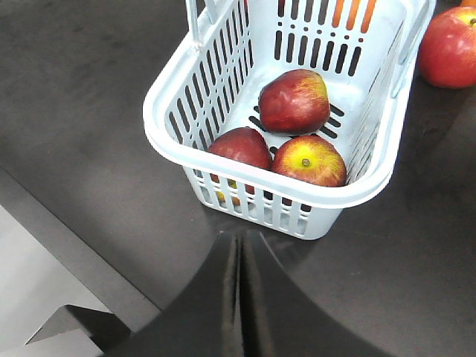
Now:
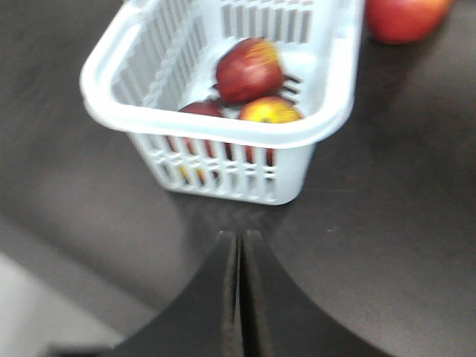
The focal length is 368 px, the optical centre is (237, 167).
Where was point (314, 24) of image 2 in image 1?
[363, 59]
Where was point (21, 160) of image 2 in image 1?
[69, 157]
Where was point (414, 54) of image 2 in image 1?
[464, 101]
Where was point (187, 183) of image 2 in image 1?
[222, 205]
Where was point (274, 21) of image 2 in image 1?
[324, 51]
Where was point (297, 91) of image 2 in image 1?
[339, 124]
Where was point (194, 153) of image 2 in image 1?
[233, 187]
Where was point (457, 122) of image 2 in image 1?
out of view
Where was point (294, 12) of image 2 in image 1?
[345, 46]
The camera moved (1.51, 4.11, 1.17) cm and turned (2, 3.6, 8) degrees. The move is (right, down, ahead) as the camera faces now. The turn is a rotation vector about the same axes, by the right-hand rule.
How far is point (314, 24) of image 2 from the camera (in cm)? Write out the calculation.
Match in image 1: (363, 59)
Lens distortion: small
With the camera's turn undone = (363, 59) rotated by (-2, -3.6, -8) degrees = (322, 60)
Disparity in y = 60 - 24 = 36 px
Pixels from centre = 60 - 167 = -107 px
Depth = (focal length × move down - pixels from centre × move ahead) / disparity = (368 × 4.11 - (-107) × 1.17) / 36 = (1512.48 - (-125.19)) / 36 = 1637.67 / 36 = 45.5 cm
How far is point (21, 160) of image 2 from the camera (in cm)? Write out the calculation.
Match in image 1: (69, 157)
Lens distortion: small
With the camera's turn undone = (69, 157) rotated by (-2, -3.6, -8) degrees = (41, 196)
Disparity in y = 196 - 160 = 36 px
Pixels from centre = 196 - 167 = 29 px
Depth = (focal length × move down - pixels from centre × move ahead) / disparity = (368 × 4.11 - 29 × 1.17) / 36 = (1512.48 - 33.93) / 36 = 1478.55 / 36 = 41.1 cm
